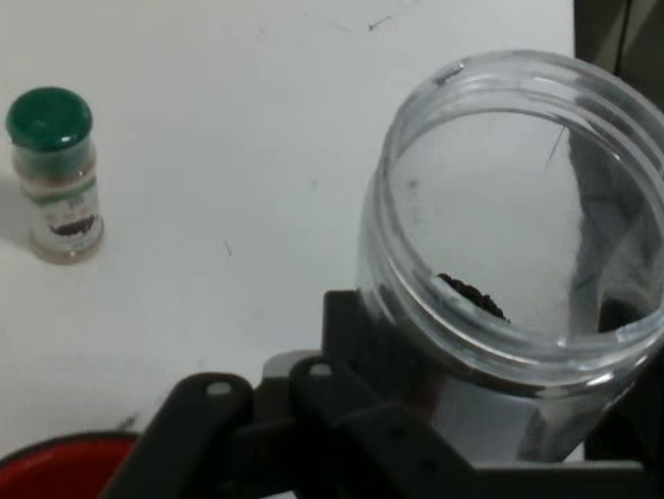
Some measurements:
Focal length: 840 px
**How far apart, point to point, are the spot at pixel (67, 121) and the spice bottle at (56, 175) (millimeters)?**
28 mm

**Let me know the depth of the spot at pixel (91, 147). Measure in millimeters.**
406 mm

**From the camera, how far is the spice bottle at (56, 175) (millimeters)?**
397 mm

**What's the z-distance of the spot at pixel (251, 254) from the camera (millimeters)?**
485 mm

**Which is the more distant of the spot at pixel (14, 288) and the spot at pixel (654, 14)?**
the spot at pixel (654, 14)

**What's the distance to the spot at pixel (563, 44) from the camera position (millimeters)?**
607 mm

